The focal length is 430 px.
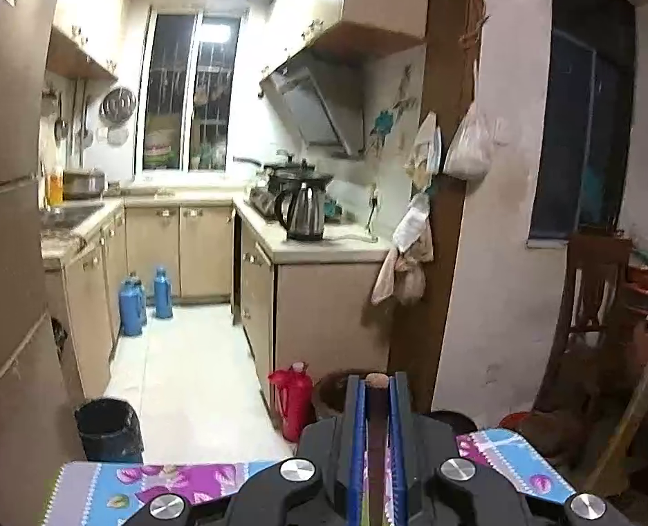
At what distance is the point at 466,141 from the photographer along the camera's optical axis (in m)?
1.32

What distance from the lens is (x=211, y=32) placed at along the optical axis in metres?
3.03

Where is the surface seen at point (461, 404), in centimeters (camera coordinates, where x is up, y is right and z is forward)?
(-61.7, 58.8, 170.9)

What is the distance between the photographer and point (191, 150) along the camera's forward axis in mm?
3303

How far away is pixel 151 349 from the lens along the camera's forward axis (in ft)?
7.89

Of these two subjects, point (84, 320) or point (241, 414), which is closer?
point (84, 320)

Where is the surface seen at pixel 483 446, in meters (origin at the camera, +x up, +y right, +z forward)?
(-0.318, 0.269, 0.648)

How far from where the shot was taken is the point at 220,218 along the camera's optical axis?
2918 millimetres

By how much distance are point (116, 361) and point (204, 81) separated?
2245 mm

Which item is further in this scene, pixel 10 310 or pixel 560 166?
pixel 560 166

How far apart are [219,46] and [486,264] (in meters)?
2.79

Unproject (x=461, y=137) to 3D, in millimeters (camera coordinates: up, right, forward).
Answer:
(420, 449, 1321)

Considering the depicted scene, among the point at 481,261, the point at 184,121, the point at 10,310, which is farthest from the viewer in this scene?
the point at 184,121

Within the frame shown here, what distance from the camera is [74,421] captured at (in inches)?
44.09

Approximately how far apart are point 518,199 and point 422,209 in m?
0.39

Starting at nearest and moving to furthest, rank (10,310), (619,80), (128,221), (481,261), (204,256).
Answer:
(10,310) < (481,261) < (619,80) < (128,221) < (204,256)

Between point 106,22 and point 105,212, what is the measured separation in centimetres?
118.2

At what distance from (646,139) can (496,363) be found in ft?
4.92

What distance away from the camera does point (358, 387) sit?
11.7 cm

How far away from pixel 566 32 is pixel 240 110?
8.268ft

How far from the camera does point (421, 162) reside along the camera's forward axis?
148.2cm

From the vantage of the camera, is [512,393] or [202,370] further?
[202,370]

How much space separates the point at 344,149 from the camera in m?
2.30
